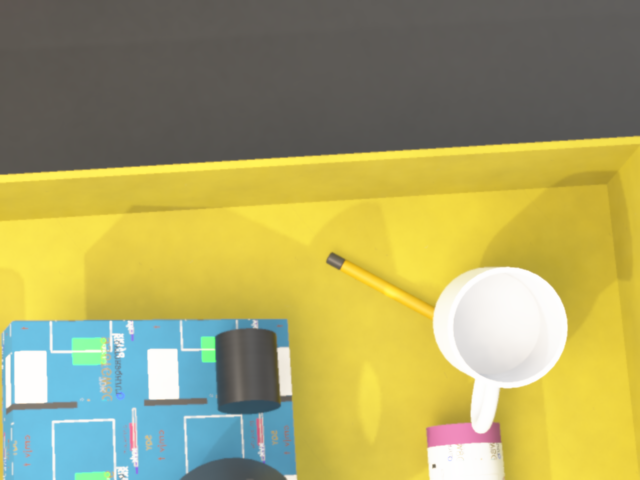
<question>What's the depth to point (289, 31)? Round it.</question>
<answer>43 inches</answer>
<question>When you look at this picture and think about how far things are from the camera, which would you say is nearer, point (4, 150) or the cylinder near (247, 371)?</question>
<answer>the cylinder near (247, 371)</answer>
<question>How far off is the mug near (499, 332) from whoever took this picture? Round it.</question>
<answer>39 inches</answer>
